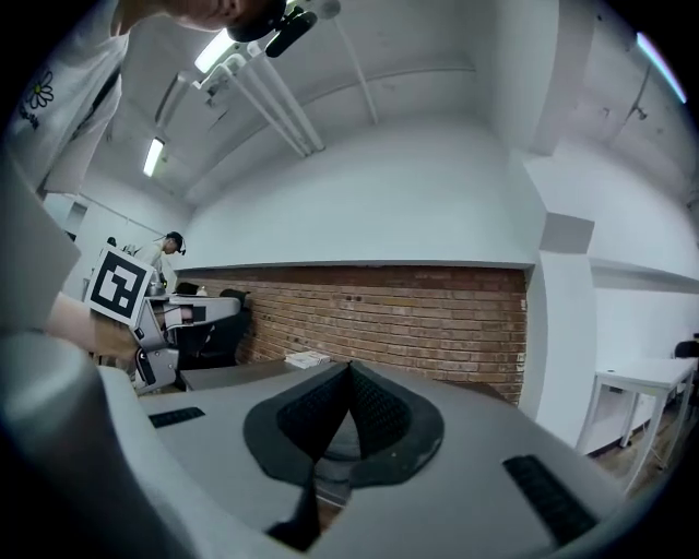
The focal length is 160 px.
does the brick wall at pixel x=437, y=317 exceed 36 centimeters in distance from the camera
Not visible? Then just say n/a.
yes

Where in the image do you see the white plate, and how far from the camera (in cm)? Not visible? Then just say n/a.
n/a

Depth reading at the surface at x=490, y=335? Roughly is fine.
73 centimeters

